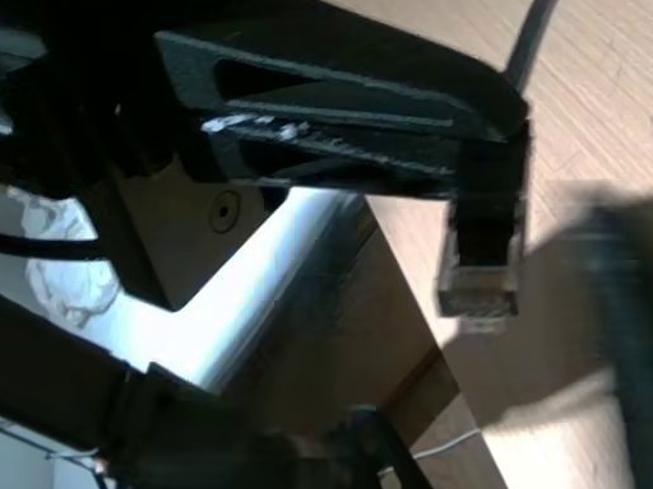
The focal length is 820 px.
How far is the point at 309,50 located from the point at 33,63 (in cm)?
5.9

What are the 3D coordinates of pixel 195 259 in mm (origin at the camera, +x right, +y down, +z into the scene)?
(-31, 3, 198)

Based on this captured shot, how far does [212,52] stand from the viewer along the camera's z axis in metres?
0.144

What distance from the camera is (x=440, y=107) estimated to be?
4.98 inches

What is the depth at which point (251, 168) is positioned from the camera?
167mm

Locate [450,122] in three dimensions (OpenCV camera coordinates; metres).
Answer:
(0.019, -0.019, 0.128)

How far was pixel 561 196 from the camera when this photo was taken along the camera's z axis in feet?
1.885

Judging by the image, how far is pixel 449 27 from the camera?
775mm

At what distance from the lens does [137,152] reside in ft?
0.582

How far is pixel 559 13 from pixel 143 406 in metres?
0.432

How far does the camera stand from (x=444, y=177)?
0.138 metres

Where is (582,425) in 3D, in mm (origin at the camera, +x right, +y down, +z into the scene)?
(156, 111, 495)

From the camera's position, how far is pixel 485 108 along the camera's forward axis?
0.408 ft

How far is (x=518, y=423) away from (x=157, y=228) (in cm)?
40.9

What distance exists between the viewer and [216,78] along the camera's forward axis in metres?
0.148

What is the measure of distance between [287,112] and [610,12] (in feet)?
1.706

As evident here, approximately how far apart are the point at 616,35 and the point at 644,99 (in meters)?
0.070
